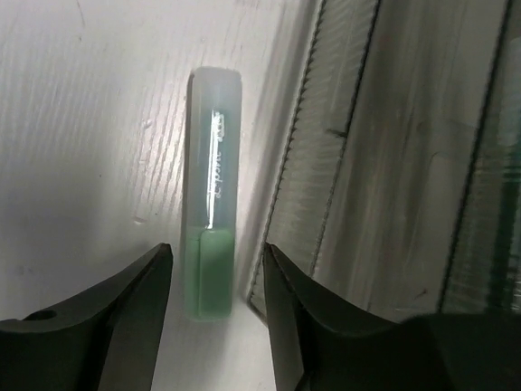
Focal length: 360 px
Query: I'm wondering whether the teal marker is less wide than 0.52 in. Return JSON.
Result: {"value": false}
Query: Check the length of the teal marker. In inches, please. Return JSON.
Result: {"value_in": 4.9}
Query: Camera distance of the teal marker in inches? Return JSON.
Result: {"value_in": 6.9}
